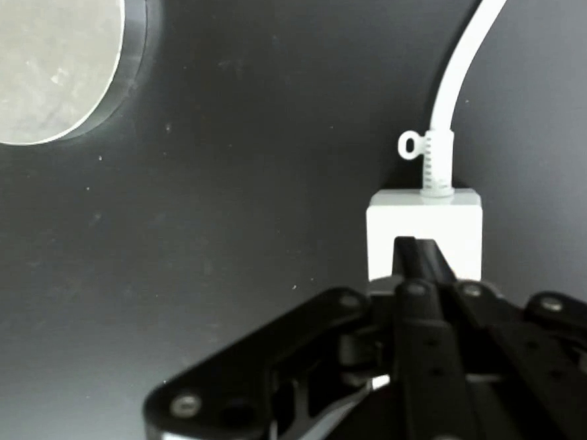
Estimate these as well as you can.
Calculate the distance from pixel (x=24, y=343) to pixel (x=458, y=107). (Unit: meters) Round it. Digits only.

0.31

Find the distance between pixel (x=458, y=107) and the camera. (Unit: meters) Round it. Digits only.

0.22

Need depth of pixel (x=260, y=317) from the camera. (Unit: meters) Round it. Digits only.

0.28

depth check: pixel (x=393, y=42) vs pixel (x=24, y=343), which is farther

pixel (x=24, y=343)

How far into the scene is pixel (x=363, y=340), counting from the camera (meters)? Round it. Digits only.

0.12

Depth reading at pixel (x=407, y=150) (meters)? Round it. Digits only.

0.22

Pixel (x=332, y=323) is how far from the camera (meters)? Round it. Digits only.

0.11

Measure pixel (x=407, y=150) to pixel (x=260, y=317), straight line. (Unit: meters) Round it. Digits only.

0.13

